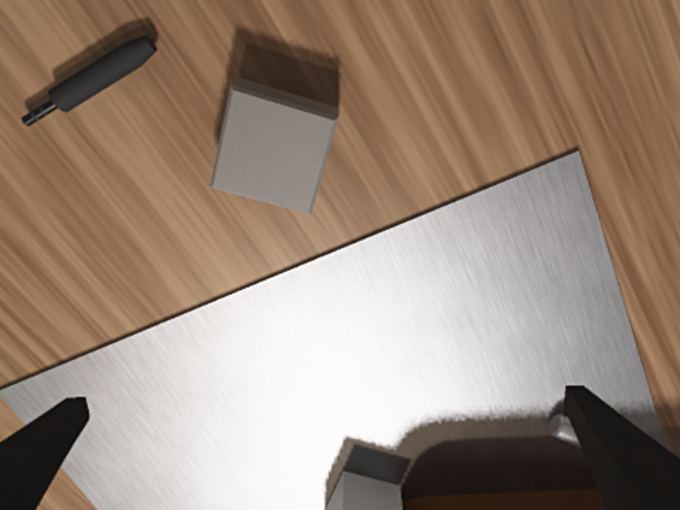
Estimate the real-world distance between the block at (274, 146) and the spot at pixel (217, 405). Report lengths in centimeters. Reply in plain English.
It comes to 11.8 centimeters.
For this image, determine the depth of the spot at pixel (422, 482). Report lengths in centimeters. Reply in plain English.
Roughly 27.2 centimeters from the viewpoint.
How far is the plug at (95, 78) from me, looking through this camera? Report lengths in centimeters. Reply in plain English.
It's 19.7 centimeters away.
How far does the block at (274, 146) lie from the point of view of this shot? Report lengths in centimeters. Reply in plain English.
Maybe 19.5 centimeters.
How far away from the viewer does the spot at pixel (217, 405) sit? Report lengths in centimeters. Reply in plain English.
It's 25.6 centimeters away.
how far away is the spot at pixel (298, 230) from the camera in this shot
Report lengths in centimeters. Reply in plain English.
Its depth is about 22.6 centimeters.
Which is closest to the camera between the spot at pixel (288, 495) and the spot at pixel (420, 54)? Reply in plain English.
Should be the spot at pixel (420, 54).
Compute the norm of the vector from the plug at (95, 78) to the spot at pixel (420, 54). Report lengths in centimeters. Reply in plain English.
They're about 10.3 centimeters apart.
